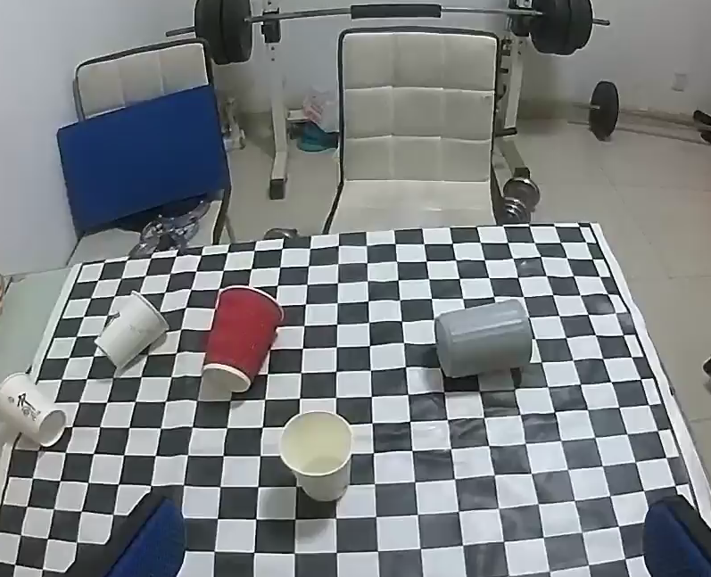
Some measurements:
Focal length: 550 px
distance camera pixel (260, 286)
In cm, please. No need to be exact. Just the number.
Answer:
82
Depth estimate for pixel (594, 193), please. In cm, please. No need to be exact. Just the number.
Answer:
217
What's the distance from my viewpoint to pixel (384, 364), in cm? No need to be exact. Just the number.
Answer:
71
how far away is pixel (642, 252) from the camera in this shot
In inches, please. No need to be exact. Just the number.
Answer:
75
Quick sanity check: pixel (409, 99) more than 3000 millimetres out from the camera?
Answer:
no
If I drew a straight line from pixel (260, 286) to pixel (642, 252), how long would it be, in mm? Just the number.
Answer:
1655
